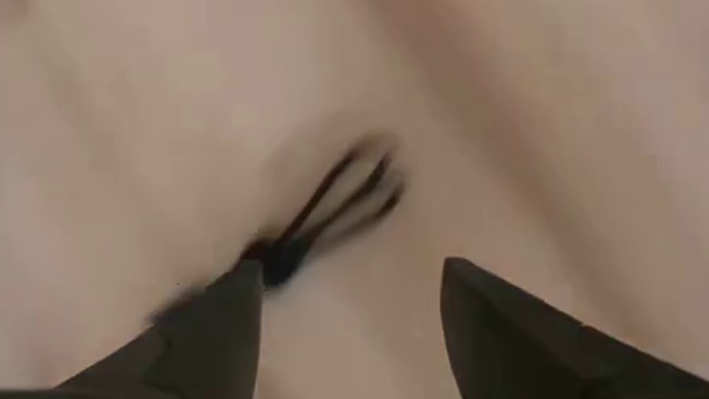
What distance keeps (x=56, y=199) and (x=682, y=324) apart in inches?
9.91

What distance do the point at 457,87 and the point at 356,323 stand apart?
0.327ft

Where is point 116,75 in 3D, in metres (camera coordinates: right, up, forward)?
(-0.097, 0.051, 0.207)

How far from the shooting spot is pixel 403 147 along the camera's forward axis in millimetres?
205

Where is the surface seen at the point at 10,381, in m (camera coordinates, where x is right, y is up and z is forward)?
(-0.155, -0.082, 0.225)

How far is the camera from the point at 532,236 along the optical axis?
20.6cm

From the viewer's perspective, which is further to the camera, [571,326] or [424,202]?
[424,202]

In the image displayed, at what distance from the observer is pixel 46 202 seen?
21.5 cm

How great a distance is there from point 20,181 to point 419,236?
0.557 feet

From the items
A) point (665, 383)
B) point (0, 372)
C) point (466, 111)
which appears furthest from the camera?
point (0, 372)

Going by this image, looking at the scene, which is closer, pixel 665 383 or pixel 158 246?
pixel 665 383

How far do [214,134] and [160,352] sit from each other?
0.507 feet

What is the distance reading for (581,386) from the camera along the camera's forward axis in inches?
2.55

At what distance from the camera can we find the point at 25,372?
224mm

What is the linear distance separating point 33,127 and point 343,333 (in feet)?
0.511

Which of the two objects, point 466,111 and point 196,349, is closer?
point 196,349

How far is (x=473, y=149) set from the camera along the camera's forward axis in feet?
0.668

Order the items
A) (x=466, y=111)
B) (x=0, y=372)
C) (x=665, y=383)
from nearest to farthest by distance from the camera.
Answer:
(x=665, y=383), (x=466, y=111), (x=0, y=372)

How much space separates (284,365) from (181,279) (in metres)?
0.055

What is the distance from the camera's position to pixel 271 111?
0.674 feet

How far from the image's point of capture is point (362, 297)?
0.212 m

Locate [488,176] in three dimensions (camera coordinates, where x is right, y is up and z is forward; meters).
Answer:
(0.050, 0.009, 0.204)

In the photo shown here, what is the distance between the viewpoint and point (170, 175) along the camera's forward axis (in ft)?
0.691
